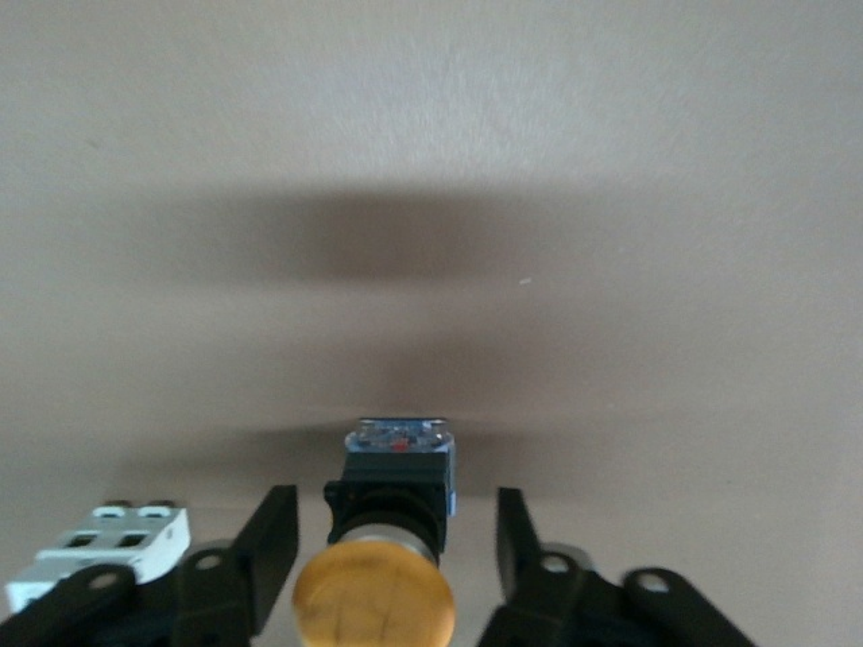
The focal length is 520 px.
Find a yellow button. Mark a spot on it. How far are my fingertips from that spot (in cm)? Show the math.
Where the fingertips would meet: at (400, 515), depth ≈ 16.4 cm
Yellow button: at (367, 593), depth ≈ 11.6 cm
Forward = object depth - fingertip depth = 11.6 - 16.4 = -4.8 cm
Right of the fingertips ≈ -0.4 cm
Down from the fingertips ≈ 0.0 cm
Distance = √(forward² + right² + down²) = √((-4.8)² + (-0.4)² + 0.0²) = 4.8 cm
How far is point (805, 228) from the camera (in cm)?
17.3
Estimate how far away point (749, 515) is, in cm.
20.1
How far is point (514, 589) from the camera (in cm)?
10.6
